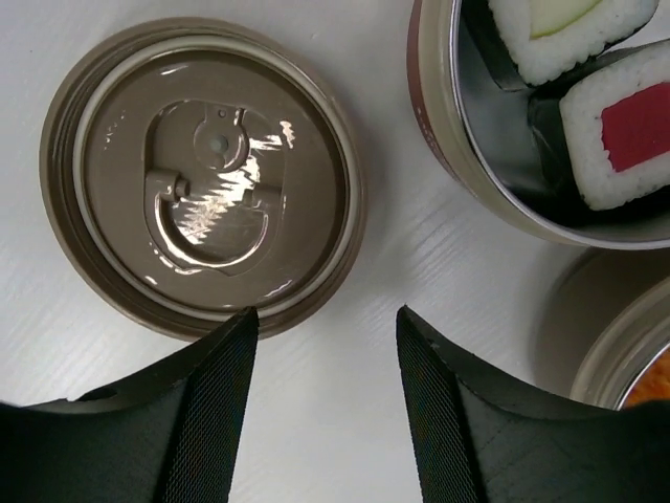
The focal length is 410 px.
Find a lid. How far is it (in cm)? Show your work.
Location: (213, 173)
Endpoints: (43, 179), (359, 174)
Apparent size = sqrt((359 - 43)**2 + (179 - 174)**2) = 316 px
True size ~ 11.3 cm
Depth = focal length * true size / apparent size = 410 * 11.3 / 316 = 14.7 cm
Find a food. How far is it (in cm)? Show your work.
Location: (615, 112)
Endpoints: (615, 63), (615, 206)
Apparent size = 206 - 63 = 143 px
True size ~ 4.2 cm
Depth = focal length * true size / apparent size = 410 * 4.2 / 143 = 12.0 cm
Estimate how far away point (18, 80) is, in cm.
14.7
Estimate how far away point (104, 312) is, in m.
0.179
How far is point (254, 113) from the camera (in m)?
0.146
